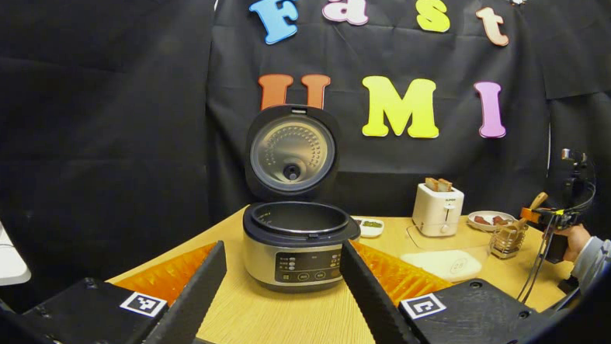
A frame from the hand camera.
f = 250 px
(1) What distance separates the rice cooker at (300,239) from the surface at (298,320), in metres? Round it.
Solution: 0.17 metres
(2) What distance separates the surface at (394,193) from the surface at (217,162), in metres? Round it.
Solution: 0.79 metres
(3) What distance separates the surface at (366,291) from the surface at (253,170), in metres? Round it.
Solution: 0.49 metres
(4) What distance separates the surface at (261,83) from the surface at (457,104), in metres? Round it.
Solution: 0.88 metres
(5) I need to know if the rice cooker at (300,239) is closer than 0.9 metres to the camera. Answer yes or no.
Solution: yes
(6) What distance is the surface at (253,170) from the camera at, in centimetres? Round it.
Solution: 57 centimetres
